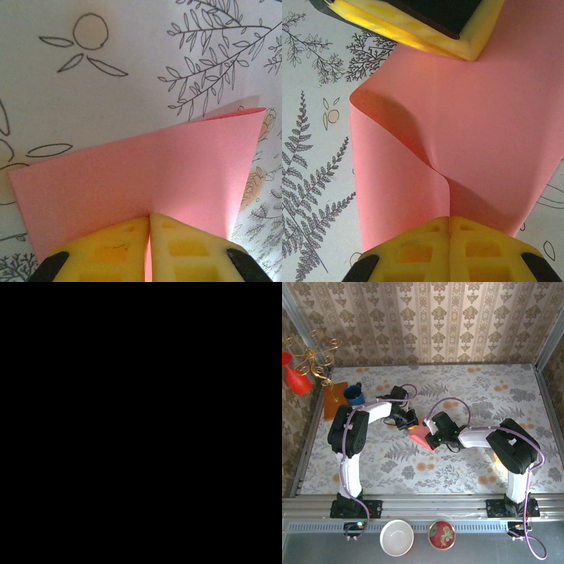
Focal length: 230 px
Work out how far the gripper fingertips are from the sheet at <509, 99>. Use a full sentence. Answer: The distance separating the sheet at <509, 99> from the fingertips is 2.4 in.
